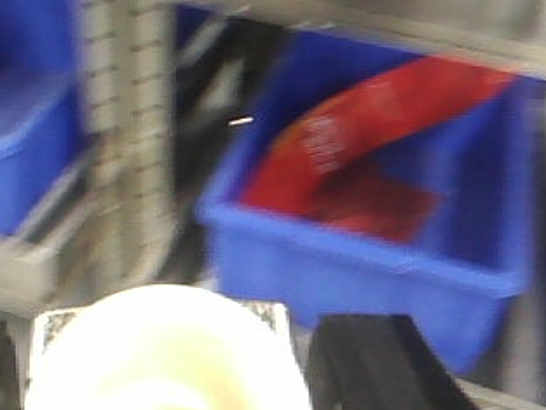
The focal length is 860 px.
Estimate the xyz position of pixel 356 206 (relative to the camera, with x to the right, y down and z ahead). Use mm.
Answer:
(119, 1, 1279)

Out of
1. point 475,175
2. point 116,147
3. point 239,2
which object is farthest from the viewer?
point 475,175

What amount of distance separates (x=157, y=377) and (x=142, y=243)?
947 millimetres

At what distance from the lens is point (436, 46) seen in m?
0.731

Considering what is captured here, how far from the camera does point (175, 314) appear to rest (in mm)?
115

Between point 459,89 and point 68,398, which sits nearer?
point 68,398

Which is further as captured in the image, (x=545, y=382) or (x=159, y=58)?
(x=545, y=382)

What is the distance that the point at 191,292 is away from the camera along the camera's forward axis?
0.382 feet

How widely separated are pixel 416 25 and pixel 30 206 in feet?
2.191

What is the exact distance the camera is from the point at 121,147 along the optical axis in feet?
3.101

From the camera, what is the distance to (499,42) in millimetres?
717

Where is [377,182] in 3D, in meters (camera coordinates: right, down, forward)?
(0.155, -0.035, 1.335)

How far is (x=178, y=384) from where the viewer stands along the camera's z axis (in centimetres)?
11.7

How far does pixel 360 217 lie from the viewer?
4.144ft

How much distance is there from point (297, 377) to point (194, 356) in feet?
0.046

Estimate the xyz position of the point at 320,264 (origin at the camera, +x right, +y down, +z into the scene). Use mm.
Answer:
(55, 71, 1078)

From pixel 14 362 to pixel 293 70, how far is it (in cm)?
118.4

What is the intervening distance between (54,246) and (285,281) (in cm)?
30.0

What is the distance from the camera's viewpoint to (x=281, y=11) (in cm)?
74.8

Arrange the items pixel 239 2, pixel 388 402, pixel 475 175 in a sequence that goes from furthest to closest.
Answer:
1. pixel 475 175
2. pixel 239 2
3. pixel 388 402

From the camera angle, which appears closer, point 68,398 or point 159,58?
point 68,398

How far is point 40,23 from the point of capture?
1.329 meters

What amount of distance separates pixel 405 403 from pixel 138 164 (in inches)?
34.61
